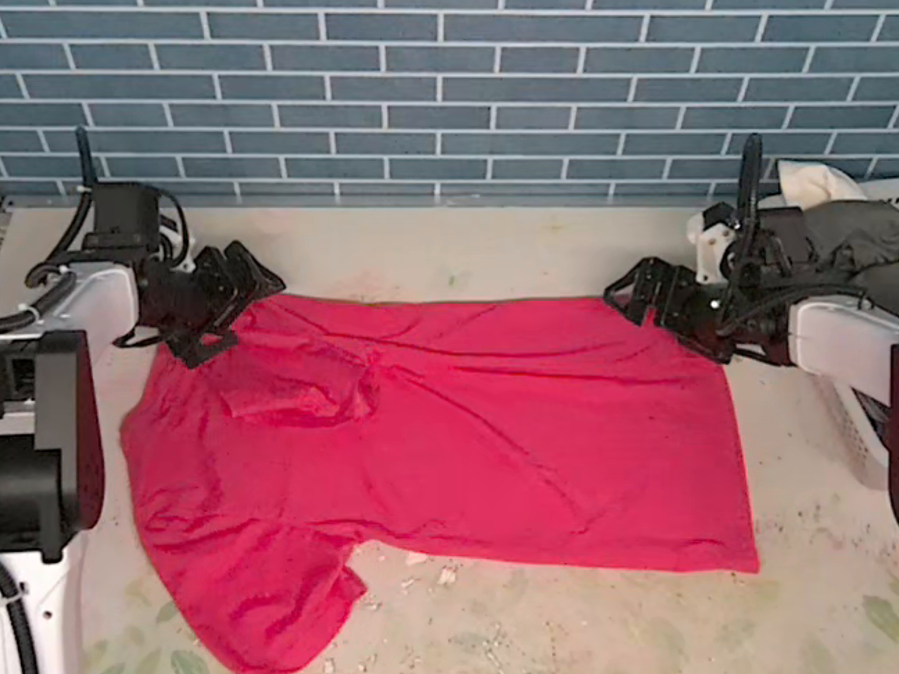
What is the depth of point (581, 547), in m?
0.949
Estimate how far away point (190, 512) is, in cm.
96.4
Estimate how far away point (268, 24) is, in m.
1.076
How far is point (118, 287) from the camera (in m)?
0.805
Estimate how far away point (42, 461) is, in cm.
61.5
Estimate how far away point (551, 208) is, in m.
1.232
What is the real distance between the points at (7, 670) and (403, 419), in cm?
48.1
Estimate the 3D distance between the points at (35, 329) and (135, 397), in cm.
38.9
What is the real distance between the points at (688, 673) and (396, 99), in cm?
66.6
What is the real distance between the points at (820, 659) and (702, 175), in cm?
58.9
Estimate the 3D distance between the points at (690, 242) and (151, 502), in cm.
59.2
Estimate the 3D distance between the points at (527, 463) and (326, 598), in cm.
23.8
